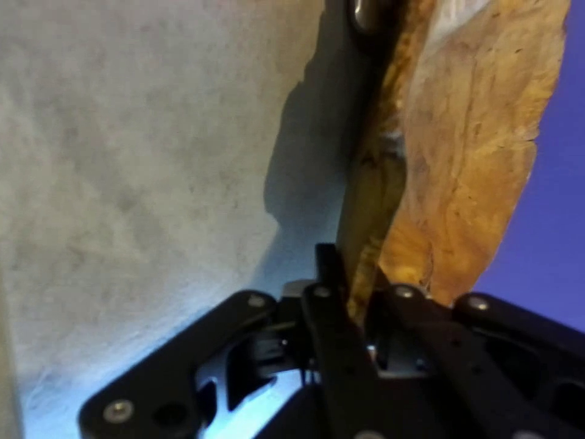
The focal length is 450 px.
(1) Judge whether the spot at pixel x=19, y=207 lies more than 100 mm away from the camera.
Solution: no
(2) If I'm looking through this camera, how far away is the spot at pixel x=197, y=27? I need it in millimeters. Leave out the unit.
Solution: 110
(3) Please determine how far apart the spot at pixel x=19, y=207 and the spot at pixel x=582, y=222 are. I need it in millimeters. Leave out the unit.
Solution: 462
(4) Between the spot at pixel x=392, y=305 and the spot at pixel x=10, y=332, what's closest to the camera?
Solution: spot at pixel x=10, y=332
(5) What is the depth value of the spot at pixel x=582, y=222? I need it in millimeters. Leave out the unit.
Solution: 422
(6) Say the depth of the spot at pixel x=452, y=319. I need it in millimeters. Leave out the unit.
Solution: 120
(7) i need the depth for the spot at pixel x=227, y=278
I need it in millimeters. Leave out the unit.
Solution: 145
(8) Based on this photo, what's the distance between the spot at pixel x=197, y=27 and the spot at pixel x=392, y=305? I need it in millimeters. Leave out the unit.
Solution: 88
